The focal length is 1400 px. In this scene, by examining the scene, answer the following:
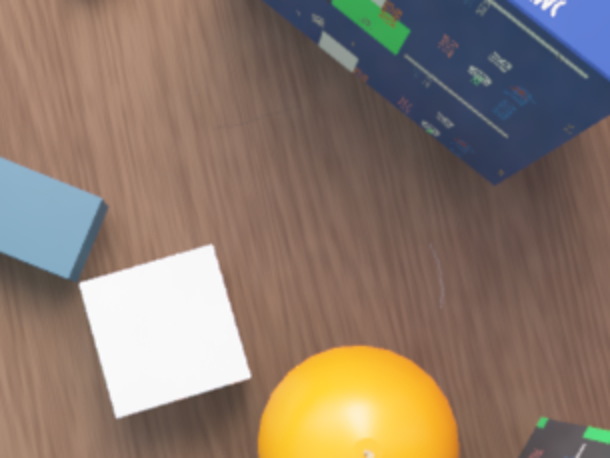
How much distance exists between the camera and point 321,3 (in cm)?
52.5

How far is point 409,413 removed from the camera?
0.51m

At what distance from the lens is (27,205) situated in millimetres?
542

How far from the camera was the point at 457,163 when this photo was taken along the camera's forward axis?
0.59 meters

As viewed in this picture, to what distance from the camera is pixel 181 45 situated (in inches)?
23.01

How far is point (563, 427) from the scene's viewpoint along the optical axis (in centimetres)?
53.7
